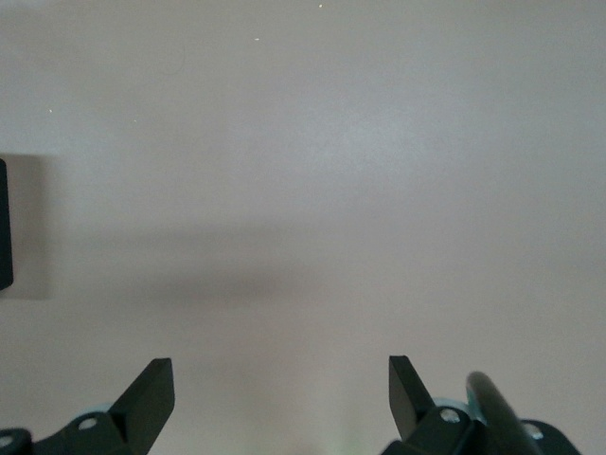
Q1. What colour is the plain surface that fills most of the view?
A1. Light greyish beige

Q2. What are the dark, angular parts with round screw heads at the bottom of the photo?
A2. They look like the fingers of the robot's own gripper.

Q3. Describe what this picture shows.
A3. A plain, pale, slightly shiny surface with soft shadows, a dark object cut off at the left edge, and black gripper fingers at the bottom.

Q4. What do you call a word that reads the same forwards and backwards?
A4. A palindrome

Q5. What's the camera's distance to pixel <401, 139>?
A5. 23.9 inches.

